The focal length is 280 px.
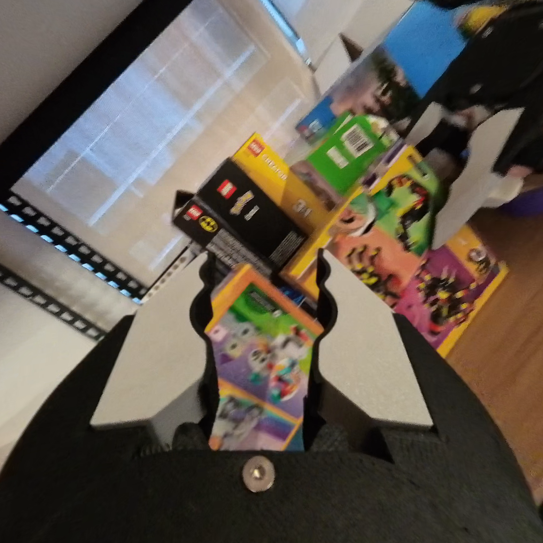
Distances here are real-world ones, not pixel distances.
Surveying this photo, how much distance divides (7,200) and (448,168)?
2.421 feet

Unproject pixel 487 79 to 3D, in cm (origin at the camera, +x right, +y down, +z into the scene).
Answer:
(15.4, -13.6, 20.5)

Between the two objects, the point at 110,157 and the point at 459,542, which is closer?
the point at 459,542

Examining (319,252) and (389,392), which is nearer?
(389,392)

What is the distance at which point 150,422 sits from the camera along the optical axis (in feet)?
0.20

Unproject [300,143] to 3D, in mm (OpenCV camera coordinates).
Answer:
(55, -243, 543)

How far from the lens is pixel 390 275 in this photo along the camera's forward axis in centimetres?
22.7

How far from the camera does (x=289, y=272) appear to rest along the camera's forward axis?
210 mm

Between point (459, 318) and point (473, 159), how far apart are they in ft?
0.43

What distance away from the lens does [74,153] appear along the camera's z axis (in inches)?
22.99

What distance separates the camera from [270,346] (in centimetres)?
19.8

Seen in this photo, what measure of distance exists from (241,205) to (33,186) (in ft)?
1.54

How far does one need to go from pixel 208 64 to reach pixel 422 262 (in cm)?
69.2

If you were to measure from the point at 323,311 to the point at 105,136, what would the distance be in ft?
2.27

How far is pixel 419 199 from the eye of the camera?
22.8cm

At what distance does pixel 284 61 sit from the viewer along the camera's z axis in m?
0.70

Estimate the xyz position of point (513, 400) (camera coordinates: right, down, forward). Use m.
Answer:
(0.168, 0.090, 0.195)

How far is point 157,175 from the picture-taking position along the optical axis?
64.5cm

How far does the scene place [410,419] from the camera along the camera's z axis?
0.06 meters

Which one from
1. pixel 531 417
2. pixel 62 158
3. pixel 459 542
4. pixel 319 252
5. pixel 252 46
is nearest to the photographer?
pixel 459 542

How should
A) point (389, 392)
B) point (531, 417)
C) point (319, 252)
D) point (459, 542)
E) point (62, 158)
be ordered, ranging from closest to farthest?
1. point (459, 542)
2. point (389, 392)
3. point (319, 252)
4. point (531, 417)
5. point (62, 158)

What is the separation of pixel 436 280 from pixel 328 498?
9.29 inches
